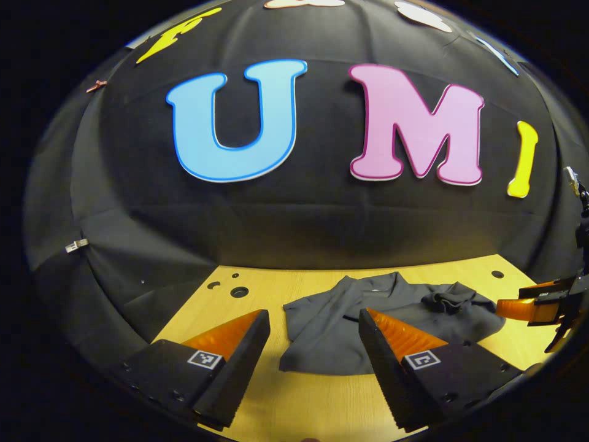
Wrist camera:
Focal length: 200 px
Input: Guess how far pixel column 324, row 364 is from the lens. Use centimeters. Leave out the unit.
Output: 25.2
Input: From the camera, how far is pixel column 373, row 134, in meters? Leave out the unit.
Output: 0.344
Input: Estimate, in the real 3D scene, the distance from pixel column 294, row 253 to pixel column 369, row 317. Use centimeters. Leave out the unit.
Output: 41.8
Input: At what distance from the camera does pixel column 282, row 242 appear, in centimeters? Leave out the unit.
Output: 51.9
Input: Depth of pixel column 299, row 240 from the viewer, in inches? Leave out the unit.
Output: 20.1
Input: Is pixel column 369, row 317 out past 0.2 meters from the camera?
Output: no
